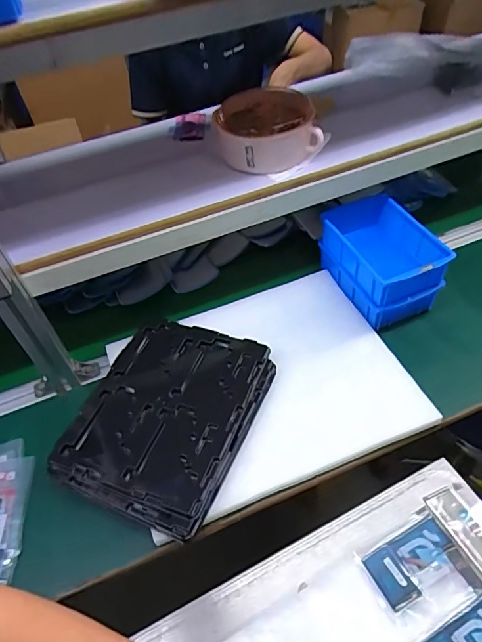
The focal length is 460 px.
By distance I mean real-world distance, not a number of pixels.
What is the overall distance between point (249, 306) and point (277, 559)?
400 mm

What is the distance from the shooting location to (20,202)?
70.0 centimetres

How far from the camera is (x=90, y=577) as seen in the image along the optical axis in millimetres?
557

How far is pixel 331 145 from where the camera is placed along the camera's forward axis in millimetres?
714

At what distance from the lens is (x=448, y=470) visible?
0.630 meters

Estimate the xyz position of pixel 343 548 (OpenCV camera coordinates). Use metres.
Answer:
(0.131, 0.291, 0.588)

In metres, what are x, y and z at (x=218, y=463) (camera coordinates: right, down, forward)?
(-0.029, 0.181, 0.585)

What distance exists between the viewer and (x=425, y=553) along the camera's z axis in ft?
1.787

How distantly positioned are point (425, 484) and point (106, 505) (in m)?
0.424

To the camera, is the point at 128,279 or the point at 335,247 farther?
the point at 128,279

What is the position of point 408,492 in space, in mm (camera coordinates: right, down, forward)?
(226, 231, 622)

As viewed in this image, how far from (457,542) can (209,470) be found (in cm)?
30.7

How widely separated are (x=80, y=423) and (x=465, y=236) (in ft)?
2.493

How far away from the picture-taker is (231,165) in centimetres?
69.2

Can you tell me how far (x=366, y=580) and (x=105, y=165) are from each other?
0.659 metres

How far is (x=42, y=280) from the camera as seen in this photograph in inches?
24.91

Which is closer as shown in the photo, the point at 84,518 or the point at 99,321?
the point at 84,518

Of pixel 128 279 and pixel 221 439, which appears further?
pixel 128 279

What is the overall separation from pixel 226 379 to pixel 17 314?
0.297 meters

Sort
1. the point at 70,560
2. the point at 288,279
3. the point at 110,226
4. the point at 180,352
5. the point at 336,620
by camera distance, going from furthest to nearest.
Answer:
the point at 288,279 > the point at 180,352 > the point at 110,226 > the point at 70,560 > the point at 336,620

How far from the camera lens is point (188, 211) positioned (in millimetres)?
647

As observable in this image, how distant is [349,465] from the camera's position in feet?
2.047

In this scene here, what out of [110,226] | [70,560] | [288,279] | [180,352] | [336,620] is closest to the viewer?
[336,620]
